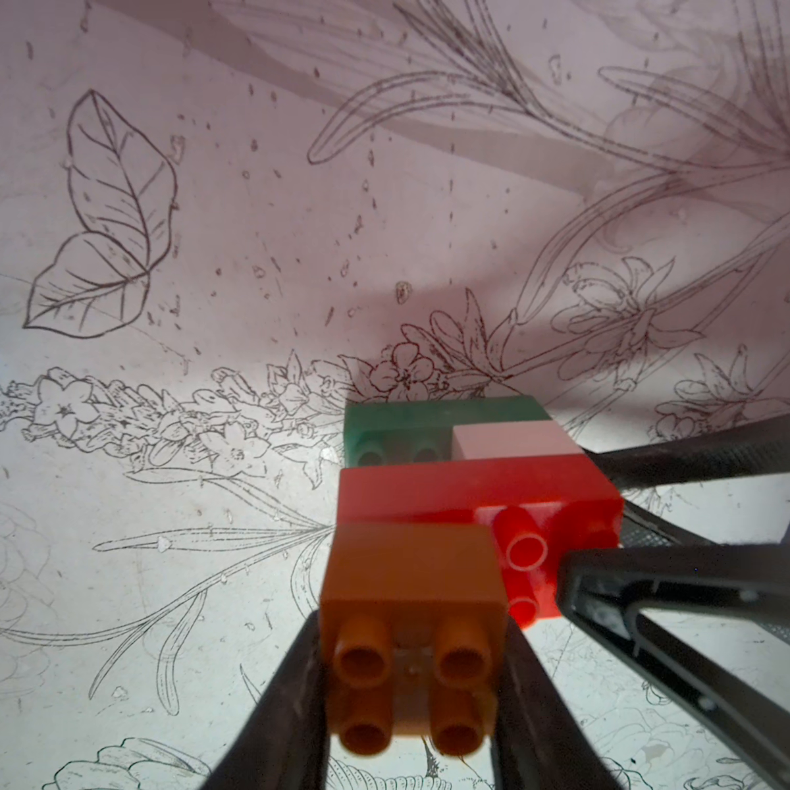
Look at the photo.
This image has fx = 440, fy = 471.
<question>What is the current distance between the fingertips and the orange brick near x=412, y=575? Answer in mm. Return JSON.</question>
<answer>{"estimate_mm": 26}</answer>
